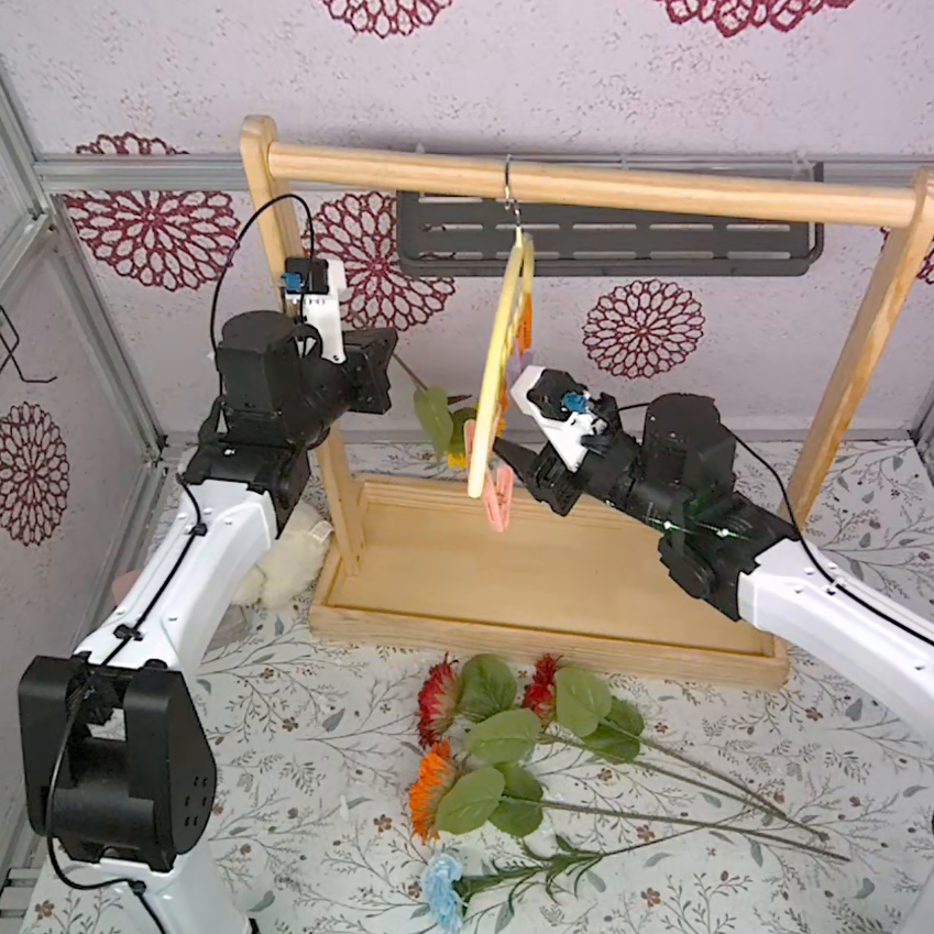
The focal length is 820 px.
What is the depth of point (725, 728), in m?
0.946
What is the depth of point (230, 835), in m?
0.870
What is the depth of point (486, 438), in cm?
59.8
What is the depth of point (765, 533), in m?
0.621
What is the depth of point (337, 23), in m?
0.837
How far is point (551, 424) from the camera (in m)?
0.650
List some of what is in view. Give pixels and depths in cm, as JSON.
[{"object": "orange artificial flower", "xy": [447, 797], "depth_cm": 81.8}, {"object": "blue artificial flower", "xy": [444, 887], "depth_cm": 78.8}]
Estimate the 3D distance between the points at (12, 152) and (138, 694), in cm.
74.3
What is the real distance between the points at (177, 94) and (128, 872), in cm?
79.3
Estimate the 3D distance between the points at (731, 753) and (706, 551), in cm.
41.1
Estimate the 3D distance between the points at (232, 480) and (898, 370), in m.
0.982
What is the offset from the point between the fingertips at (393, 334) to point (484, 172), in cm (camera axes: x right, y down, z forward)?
9.7, -8.2, -19.9
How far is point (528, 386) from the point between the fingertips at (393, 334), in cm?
24.6
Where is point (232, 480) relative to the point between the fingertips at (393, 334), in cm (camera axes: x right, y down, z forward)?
-9.3, 15.7, -21.4
